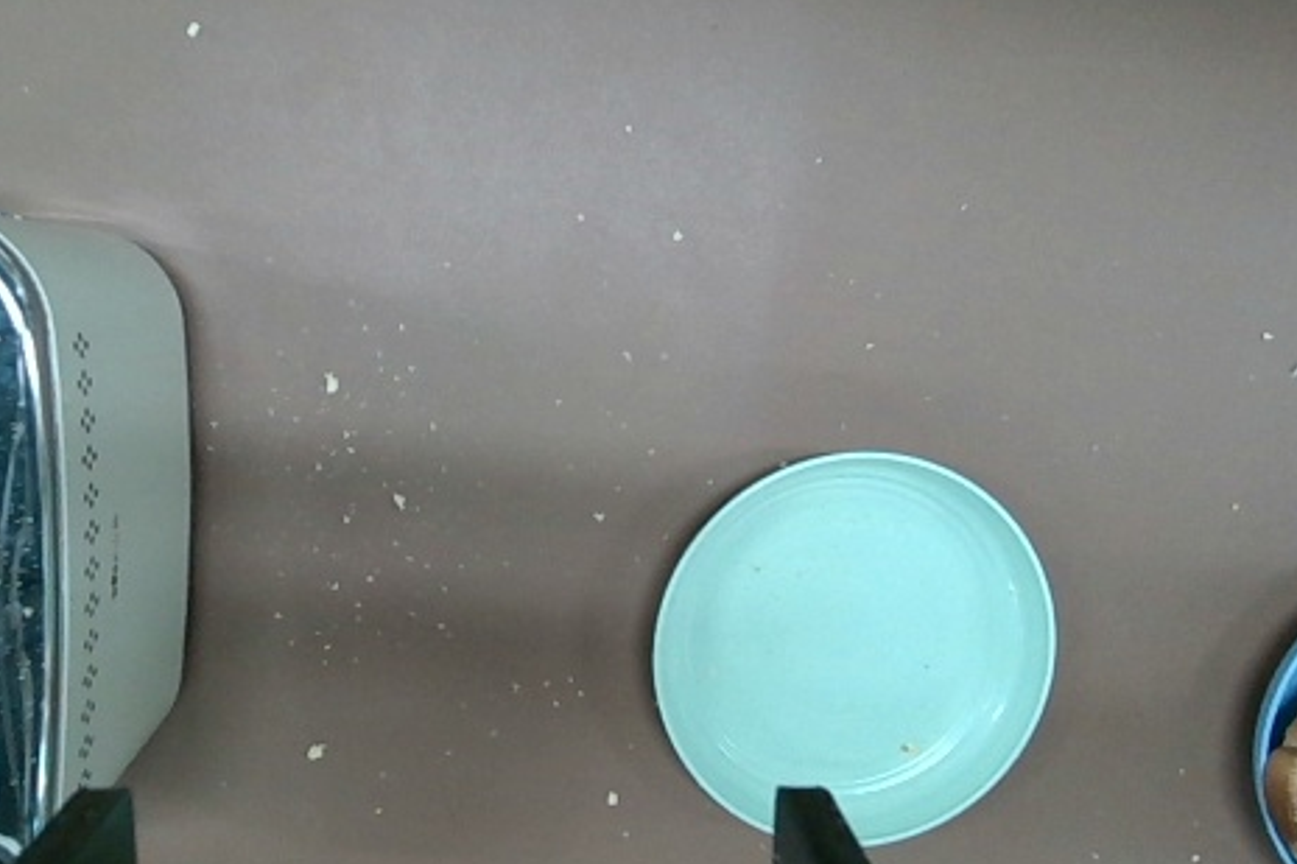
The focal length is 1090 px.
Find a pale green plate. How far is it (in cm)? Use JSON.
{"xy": [853, 644], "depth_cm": 54.4}
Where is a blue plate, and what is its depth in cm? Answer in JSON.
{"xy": [1276, 775], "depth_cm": 53.5}
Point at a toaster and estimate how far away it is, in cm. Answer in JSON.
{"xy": [82, 560], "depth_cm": 37.0}
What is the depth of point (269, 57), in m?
0.508
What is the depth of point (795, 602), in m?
0.541
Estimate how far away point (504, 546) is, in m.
0.536
